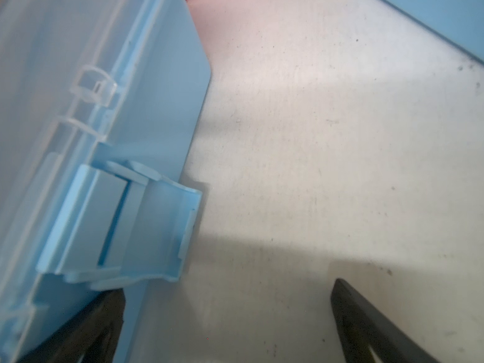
gripper lateral delta to the blue side latch @ x=118, y=239 (metres; count right as positive): -0.039
